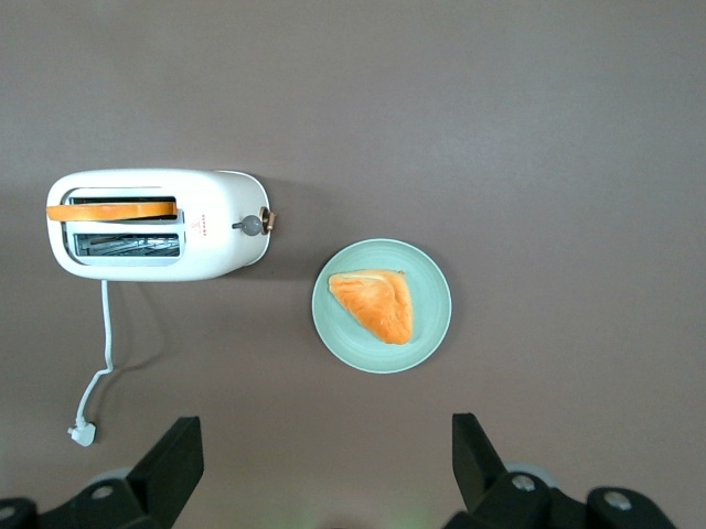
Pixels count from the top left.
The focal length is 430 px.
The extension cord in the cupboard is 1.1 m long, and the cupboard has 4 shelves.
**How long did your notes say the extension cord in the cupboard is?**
The extension cord in the cupboard is 1.1 m long.

**Give me the depth of the green plate @ (x=332, y=320). [centimetres] Answer in a sentence.**
From the viewpoint of this photo, the green plate @ (x=332, y=320) is 63.5 cm away.

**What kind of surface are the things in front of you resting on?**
A plain grey-brown surface

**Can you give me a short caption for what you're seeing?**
A white toaster sits beside a small round plate holding a piece of bread, seen from above.

**Tell me: the spot at (x=100, y=212) or the point @ (x=254, y=224), which is nearer the camera? Answer in a sentence.**
Between the spot at (x=100, y=212) and the point @ (x=254, y=224), the one closer to the camera is the spot at (x=100, y=212).

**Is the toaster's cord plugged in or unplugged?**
Unplugged

